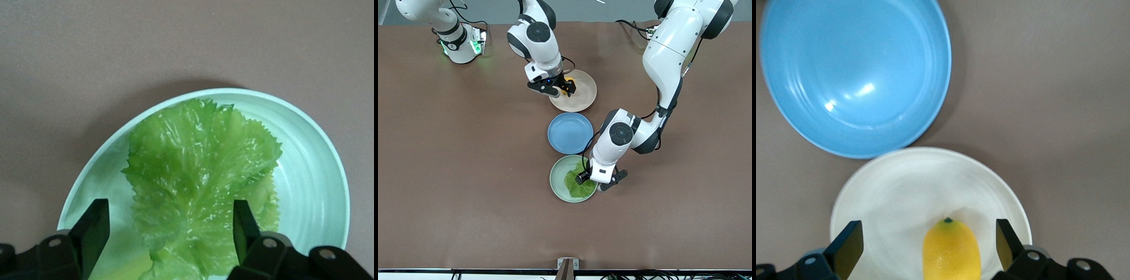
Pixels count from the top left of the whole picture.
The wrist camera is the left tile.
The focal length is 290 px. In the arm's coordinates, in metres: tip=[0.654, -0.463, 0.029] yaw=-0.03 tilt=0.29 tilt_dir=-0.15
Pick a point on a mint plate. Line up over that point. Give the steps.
Mint plate: pixel (315, 176)
Spot straight below the gripper: (170, 222)
Offset right in the image ≈ 0.111 m
Offset up in the image ≈ 0.007 m
Image right, in the arm's axes = (cos(yaw), sin(yaw)) = (cos(-0.03), sin(-0.03)) = (1.000, -0.030)
Image up, in the arm's axes = (-sin(yaw), cos(yaw)) = (0.030, 1.000)
Move = offset right · image right + offset up · image up = 0.111 · (1.000, -0.030) + 0.007 · (0.030, 1.000) = (0.111, 0.004) m
Goal = tip + move = (0.654, -0.463) + (0.111, 0.004) = (0.765, -0.459) m
Length of the move = √(0.111² + 0.004²) = 0.111 m
Already lined up (within 0.02 m)? 0.111 ≥ 0.02, so no
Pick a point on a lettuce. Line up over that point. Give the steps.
Lettuce: pixel (202, 176)
Spot straight below the gripper: (170, 222)
Offset right in the image ≈ 0.018 m
Offset up in the image ≈ 0.026 m
Image right, in the arm's axes = (cos(yaw), sin(yaw)) = (cos(-0.03), sin(-0.03)) = (1.000, -0.030)
Image up, in the arm's axes = (-sin(yaw), cos(yaw)) = (0.030, 1.000)
Move = offset right · image right + offset up · image up = 0.018 · (1.000, -0.030) + 0.026 · (0.030, 1.000) = (0.019, 0.025) m
Goal = tip + move = (0.654, -0.463) + (0.019, 0.025) = (0.673, -0.438) m
Length of the move = √(0.019² + 0.025²) = 0.031 m
Already lined up (within 0.02 m)? 0.031 ≥ 0.02, so no
